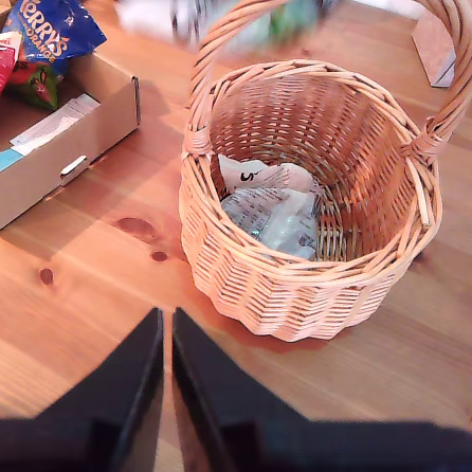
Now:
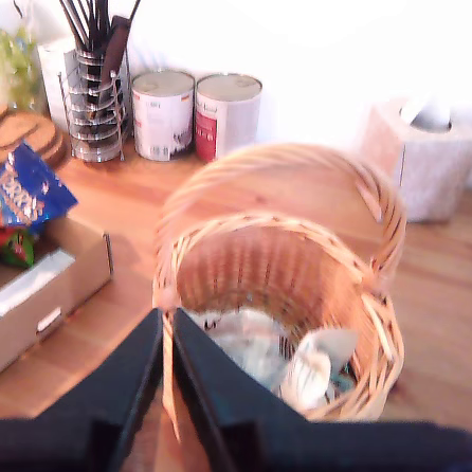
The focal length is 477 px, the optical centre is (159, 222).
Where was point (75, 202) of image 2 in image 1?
[102, 38]
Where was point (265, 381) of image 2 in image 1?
[288, 238]
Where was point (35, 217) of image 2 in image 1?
[59, 52]
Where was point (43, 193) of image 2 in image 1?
[68, 24]
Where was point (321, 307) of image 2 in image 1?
[357, 170]
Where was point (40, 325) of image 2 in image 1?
[64, 169]
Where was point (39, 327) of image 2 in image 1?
[63, 171]
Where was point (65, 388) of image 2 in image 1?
[88, 231]
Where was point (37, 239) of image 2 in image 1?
[61, 79]
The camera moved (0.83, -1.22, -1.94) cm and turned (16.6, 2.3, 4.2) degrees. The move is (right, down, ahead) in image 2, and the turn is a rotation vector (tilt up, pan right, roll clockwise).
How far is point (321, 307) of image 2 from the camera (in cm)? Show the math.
Match in image 1: (357, 170)
Lens distortion: small
Without the rotation = (357, 170) rotated by (-16.6, -2.3, -4.2) degrees = (337, 295)
Parallax in x = 337 − 321 = 16 px
Pixels from centre = 337 − 159 = 178 px
Depth = (focal length × move right − pixels from centre × move ahead) / parallax = (477 × 0.83 − 178 × (-1.94)) / 16 = (395.91 − (-345.32)) / 16 = 741.23 / 16 = 46.3 cm
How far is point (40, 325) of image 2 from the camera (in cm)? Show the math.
Match in image 1: (64, 169)
Lens distortion: small
Without the rotation = (64, 169) rotated by (-16.6, -2.3, -4.2) degrees = (44, 316)
Parallax in y = 316 − 325 = -9 px, too small to triangulate
Depth by eye ≈ 47.7 cm
